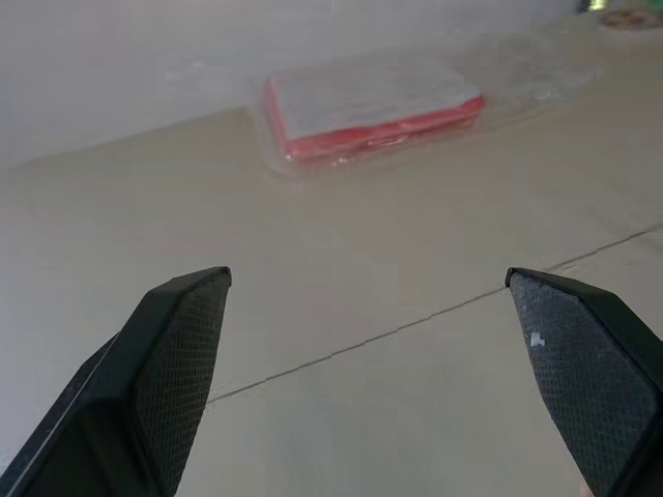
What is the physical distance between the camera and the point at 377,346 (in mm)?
254

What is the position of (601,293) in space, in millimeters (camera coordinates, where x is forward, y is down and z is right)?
(75, 8, 50)

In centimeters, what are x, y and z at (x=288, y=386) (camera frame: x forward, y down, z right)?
(24.0, 8.0, -2.5)

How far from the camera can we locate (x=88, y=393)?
2.24 inches

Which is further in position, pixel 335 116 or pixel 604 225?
pixel 335 116

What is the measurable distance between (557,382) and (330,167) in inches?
13.64

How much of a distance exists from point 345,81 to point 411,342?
36.2 centimetres

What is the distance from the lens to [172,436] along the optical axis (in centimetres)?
6.7

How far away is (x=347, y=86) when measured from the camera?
487 mm

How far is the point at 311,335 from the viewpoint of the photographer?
26.7cm

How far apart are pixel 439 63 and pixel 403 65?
45 millimetres

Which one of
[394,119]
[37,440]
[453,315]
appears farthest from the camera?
[394,119]

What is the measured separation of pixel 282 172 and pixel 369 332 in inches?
8.29

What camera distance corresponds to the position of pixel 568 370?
3.01 inches

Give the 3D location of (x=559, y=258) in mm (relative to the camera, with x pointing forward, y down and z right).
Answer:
(290, 5, 163)

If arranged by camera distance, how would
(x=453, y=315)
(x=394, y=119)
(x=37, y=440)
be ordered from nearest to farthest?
(x=37, y=440) < (x=453, y=315) < (x=394, y=119)

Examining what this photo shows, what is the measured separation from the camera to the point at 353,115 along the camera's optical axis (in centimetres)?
43.5

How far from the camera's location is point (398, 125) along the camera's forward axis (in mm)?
420

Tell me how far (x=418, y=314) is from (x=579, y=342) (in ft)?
0.649

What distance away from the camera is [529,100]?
432mm

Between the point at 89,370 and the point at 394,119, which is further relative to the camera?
the point at 394,119

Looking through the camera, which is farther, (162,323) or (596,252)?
(596,252)

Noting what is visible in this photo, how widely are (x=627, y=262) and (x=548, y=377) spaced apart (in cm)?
25.4
